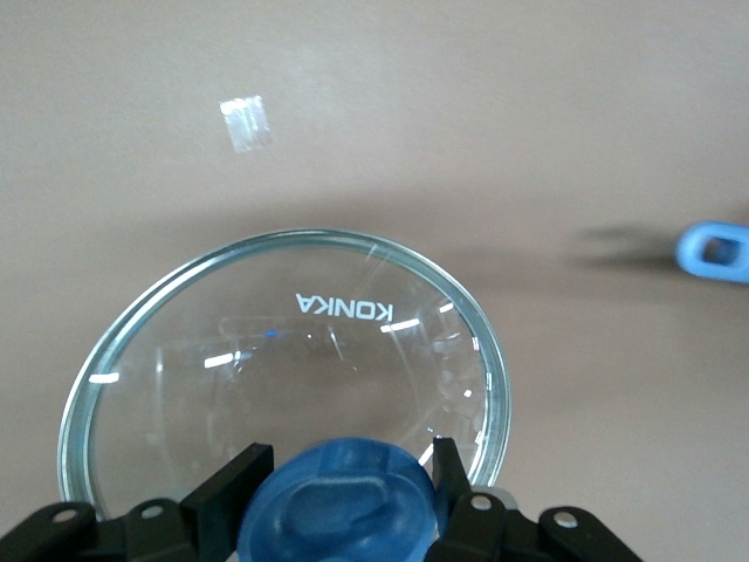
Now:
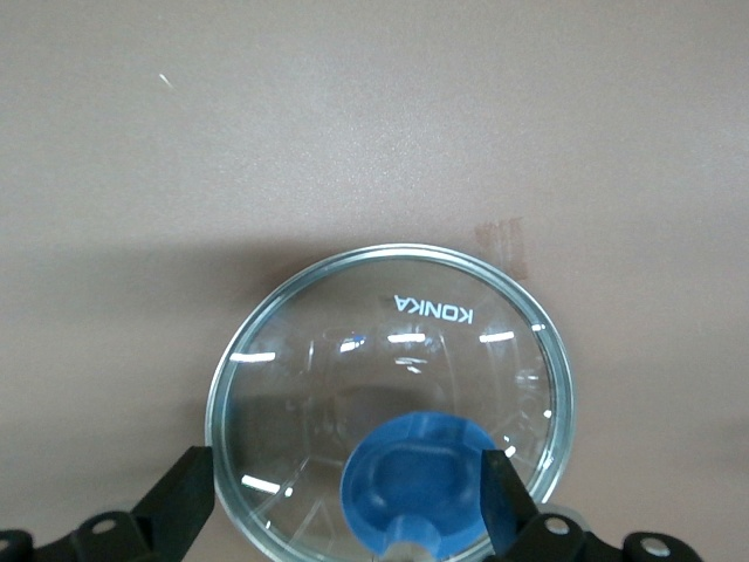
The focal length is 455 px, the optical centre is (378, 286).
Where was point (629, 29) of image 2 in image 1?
out of view
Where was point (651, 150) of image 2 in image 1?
[359, 32]
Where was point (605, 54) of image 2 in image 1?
out of view
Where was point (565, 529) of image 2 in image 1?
on the gripper
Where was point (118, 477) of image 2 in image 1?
out of view
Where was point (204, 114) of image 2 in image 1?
out of view
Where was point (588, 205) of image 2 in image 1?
[313, 82]
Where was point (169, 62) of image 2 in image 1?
out of view
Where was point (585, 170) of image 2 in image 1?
[306, 53]
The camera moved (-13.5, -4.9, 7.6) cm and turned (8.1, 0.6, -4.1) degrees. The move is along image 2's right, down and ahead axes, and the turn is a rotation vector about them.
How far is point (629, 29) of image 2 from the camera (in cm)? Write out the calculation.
Match in image 1: out of view, so can't triangulate
Depth ≈ 20.5 cm
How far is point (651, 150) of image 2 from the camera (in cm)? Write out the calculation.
Match in image 1: (359, 32)
Lens distortion: small
Without the rotation = (359, 32) rotated by (-8.1, -0.6, 4.1) degrees = (370, 110)
Parallax in x = 370 - 651 = -281 px
Pixels from centre = 370 - 378 = -8 px
Depth = (focal length × move right - pixels from centre × move ahead) / parallax = (455 × (-13.5) - (-8) × 7.6) / (-281) = (-6142.5 - (-60.8)) / (-281) = -6081.7 / (-281) = 21.6 cm
